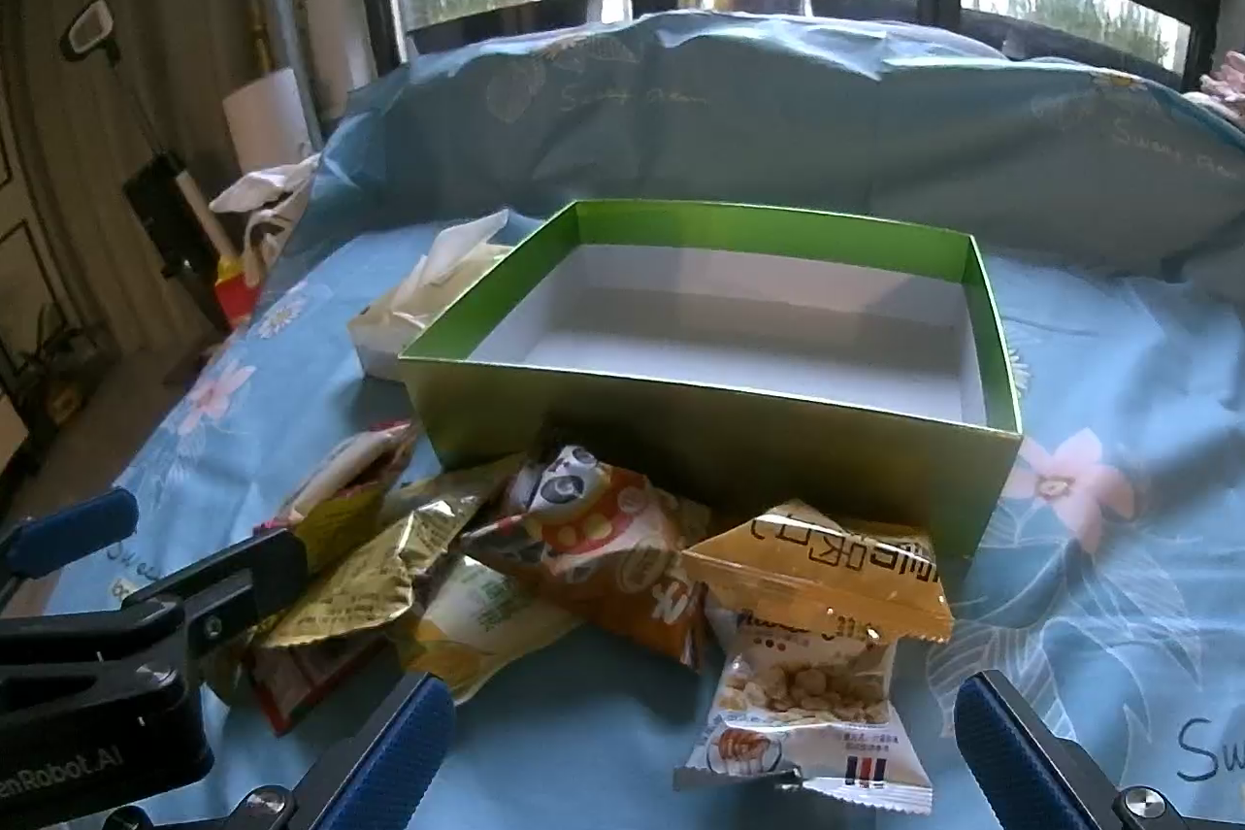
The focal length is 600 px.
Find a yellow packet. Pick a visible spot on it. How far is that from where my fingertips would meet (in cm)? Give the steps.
Where the fingertips would meet: at (710, 666), depth ~ 12.9 cm
Yellow packet: at (805, 571), depth ~ 17.6 cm
Ahead = object depth - fingertip depth = 17.6 - 12.9 = 4.7 cm
Right of the fingertips ~ 2.9 cm
Down from the fingertips ~ -1.6 cm
Total distance = sqrt(ahead**2 + right**2 + down**2) = sqrt(4.7**2 + 2.9**2 + (-1.6)**2) = 5.7 cm
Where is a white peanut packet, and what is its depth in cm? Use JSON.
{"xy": [800, 702], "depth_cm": 17.3}
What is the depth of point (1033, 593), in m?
0.219
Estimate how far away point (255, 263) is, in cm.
59.9
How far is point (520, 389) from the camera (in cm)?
23.7
